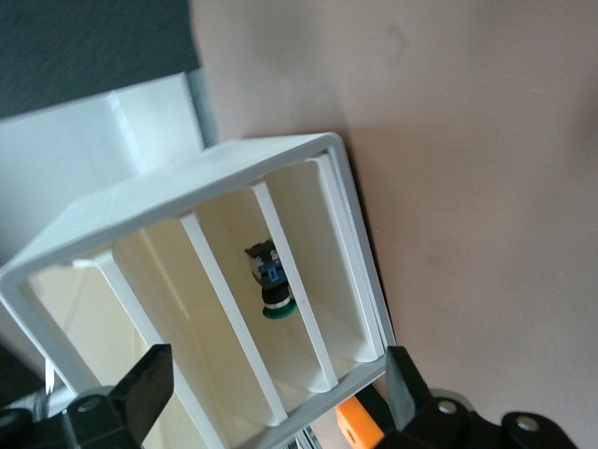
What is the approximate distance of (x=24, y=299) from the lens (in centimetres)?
26.9

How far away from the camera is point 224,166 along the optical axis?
0.354 meters

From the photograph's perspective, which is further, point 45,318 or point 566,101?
point 45,318

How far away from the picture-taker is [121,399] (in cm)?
11.3

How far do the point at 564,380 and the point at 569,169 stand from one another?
0.140 metres

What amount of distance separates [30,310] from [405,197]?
30.5 centimetres

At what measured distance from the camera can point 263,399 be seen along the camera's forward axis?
1.340ft

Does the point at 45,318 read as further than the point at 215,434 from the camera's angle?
No

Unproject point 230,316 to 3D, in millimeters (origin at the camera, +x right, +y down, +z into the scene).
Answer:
(-65, 80, 329)

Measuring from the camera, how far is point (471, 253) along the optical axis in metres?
0.259

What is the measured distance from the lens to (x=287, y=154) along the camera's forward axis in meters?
0.312

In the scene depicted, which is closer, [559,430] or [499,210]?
[559,430]

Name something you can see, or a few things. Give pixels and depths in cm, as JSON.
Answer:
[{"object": "green-capped button", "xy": [271, 282], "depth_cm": 37.1}]

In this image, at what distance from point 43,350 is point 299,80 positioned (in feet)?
1.088

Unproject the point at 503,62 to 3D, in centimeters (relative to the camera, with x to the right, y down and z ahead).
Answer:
(10.3, -8.5, 18.3)

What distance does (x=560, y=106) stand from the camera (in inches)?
6.63

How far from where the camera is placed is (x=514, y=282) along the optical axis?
0.233 meters

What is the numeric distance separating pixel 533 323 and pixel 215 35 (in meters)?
0.545
